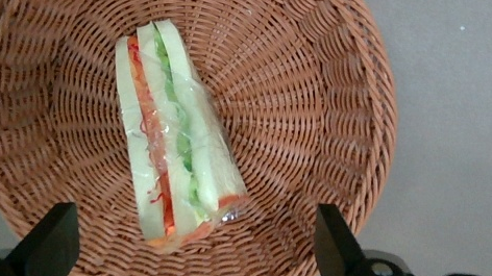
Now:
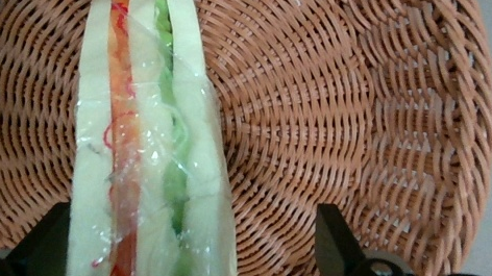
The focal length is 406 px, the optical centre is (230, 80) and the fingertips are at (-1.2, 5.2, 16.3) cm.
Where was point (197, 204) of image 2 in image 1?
[196, 152]
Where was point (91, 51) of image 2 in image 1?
[122, 79]
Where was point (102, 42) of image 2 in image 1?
[127, 72]
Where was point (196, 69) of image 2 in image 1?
[186, 76]
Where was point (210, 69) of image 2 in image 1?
[201, 71]
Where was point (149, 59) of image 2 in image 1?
[157, 77]
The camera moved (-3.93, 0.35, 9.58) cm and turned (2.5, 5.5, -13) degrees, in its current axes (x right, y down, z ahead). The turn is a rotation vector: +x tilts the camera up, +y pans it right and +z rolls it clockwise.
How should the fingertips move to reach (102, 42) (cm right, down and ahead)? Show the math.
In image 1: (127, 72)
Lens distortion: small, but the point shifts too little to triangulate reliably
Depth ≈ 15.8 cm
Right of the camera = (x − centre x) × depth / focal length = (102 − 230) × 15.8 / 406 = -5.0 cm
Down from the camera = (y − centre y) × depth / focal length = (42 − 80) × 15.8 / 406 = -1.5 cm
From the fingertips = (right, down, depth) − fingertips = (-5.0, -1.5, 15.8) − (-1.2, 5.2, 16.3) = (-3.8, -6.7, -0.5) cm
Between the fingers? no
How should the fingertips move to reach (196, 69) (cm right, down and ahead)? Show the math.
In image 1: (186, 76)
Lens distortion: small
Corrected for the turn = (186, 76) rotated by (-2.5, -5.5, 13) degrees = (146, 79)
Parallax in x = 146 − 196 = -50 px
Pixels from centre = 146 − 230 = -84 px
Depth = (focal length × move right − pixels from centre × move ahead) / parallax = (406 × (-3.93) − (-84) × 9.58) / (-50) = (-1595.58 − (-804.72)) / (-50) = -790.86 / (-50) = 15.8 cm
Right of the camera = (x − centre x) × depth / focal length = (196 − 230) × 15.8 / 406 = -1.3 cm
Down from the camera = (y − centre y) × depth / focal length = (69 − 80) × 15.8 / 406 = -0.4 cm
From the fingertips = (right, down, depth) − fingertips = (-1.3, -0.4, 15.8) − (-1.2, 5.2, 16.3) = (-0.1, -5.6, -0.5) cm
Between the fingers? no
